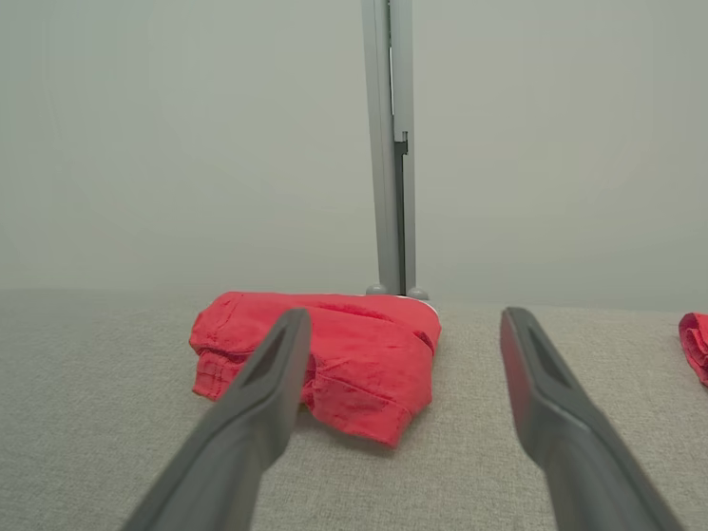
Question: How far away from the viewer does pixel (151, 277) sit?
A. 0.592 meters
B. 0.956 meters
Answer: B.

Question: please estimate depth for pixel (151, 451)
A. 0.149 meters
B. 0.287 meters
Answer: B.

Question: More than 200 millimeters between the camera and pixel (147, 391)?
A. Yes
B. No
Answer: A.

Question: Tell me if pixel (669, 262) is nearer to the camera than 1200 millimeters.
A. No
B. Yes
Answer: B.

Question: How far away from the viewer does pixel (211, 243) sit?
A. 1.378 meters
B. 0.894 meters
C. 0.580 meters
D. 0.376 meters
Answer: B.

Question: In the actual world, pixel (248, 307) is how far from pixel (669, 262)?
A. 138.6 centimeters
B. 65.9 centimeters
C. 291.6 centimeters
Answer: B.

